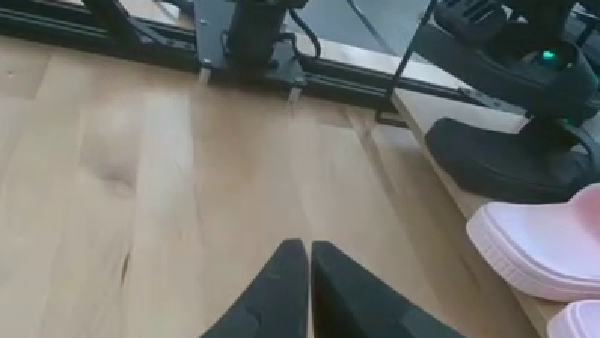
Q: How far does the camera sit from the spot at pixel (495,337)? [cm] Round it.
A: about 38 cm
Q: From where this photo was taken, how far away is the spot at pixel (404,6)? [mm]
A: about 4201 mm
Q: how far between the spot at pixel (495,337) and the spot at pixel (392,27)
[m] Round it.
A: about 3.52 m
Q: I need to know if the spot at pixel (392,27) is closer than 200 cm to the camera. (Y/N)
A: N
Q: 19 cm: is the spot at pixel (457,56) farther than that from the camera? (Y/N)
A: Y
